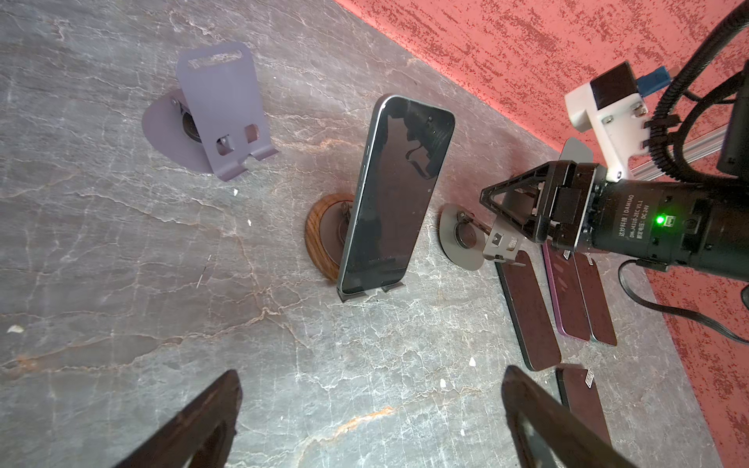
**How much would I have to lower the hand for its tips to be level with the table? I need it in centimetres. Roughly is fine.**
The tool tip's height over the table is 14cm.

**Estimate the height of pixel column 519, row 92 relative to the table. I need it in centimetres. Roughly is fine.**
Relative to the table, the height of pixel column 519, row 92 is 4cm.

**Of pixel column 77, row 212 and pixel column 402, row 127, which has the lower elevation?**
Of pixel column 77, row 212 and pixel column 402, row 127, pixel column 77, row 212 is lower.

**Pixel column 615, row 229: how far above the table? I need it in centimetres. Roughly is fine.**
Measured up from the table, pixel column 615, row 229 is at 16cm.

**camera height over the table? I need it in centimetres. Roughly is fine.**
The lens's height over the table is 23cm.

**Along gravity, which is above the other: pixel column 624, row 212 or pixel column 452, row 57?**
The one that's higher is pixel column 624, row 212.

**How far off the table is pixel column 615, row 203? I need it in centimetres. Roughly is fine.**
Relative to the table, the height of pixel column 615, row 203 is 16cm.

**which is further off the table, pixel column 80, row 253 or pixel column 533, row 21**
Of pixel column 80, row 253 and pixel column 533, row 21, pixel column 533, row 21 is higher.

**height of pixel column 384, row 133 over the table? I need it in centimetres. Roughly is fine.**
Relative to the table, the height of pixel column 384, row 133 is 12cm.

